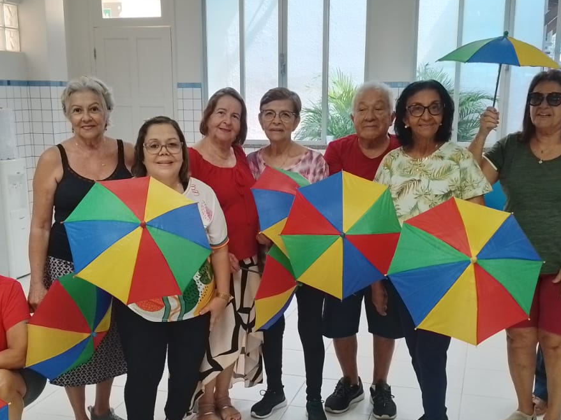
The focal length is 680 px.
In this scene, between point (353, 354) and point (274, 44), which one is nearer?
point (353, 354)

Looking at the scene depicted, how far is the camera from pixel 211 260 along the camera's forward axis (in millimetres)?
2513

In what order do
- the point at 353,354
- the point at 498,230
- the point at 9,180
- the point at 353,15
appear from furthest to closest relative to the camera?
1. the point at 353,15
2. the point at 9,180
3. the point at 353,354
4. the point at 498,230

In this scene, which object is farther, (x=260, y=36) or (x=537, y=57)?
(x=260, y=36)

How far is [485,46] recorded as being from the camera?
8.41 feet

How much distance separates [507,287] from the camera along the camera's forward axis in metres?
2.07

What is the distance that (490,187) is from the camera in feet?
8.03

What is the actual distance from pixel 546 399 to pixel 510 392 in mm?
292

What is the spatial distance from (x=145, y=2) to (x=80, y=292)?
17.4 ft

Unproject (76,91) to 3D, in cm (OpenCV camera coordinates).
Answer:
(-75, -43, 252)

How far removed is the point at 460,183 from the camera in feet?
7.94

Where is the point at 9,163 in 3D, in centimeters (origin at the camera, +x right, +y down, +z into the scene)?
(-219, -37, 550)

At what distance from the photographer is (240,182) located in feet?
8.79

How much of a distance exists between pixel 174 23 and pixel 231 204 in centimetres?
473

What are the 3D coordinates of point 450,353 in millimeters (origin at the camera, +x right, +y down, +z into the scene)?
(979, 830, 3866)

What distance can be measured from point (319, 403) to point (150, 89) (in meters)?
4.92

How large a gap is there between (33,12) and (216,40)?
1778 millimetres

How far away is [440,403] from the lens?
2517 mm

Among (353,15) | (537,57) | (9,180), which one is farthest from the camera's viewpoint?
(353,15)

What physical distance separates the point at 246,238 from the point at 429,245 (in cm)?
81

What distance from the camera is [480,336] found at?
2.04m

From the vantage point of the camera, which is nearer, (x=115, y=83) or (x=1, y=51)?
(x=1, y=51)

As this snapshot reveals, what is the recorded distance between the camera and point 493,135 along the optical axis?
658cm
